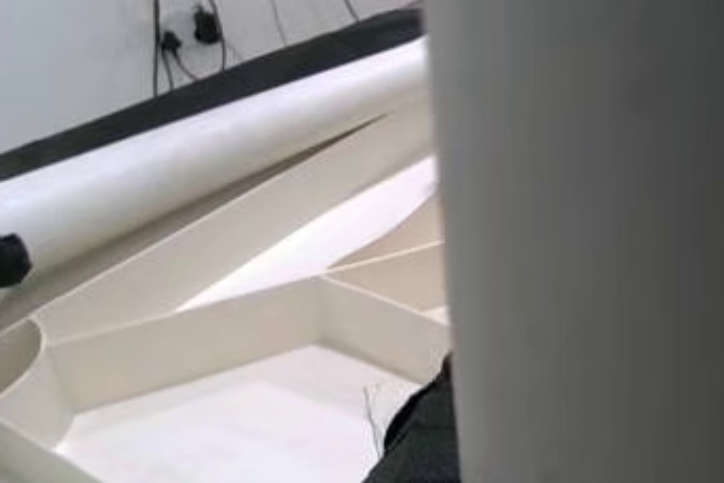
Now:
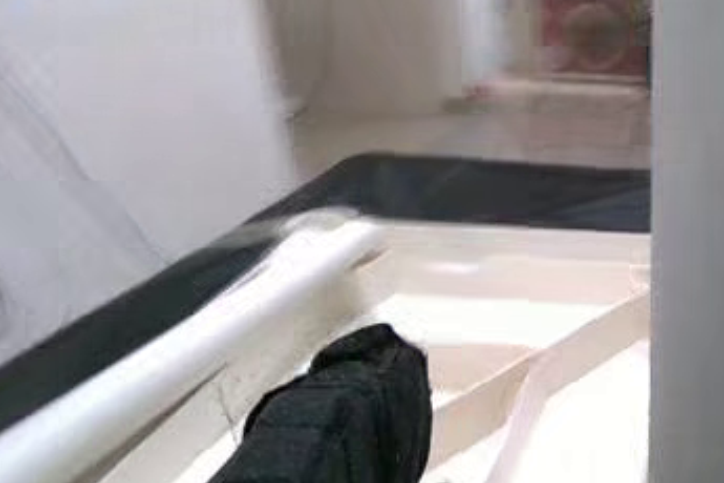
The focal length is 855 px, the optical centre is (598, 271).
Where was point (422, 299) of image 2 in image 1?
hidden
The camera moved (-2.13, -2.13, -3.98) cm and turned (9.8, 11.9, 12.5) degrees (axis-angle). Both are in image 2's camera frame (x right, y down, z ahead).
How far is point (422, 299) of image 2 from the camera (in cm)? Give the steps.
Match in image 1: hidden, so can't triangulate
Depth by eye ~ 52.8 cm
